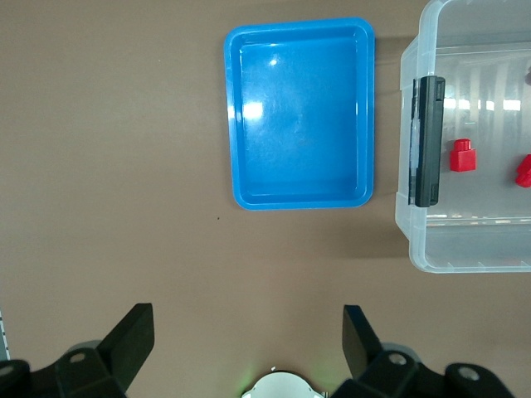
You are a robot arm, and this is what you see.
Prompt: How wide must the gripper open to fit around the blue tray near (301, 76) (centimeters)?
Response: 26.3 centimeters.

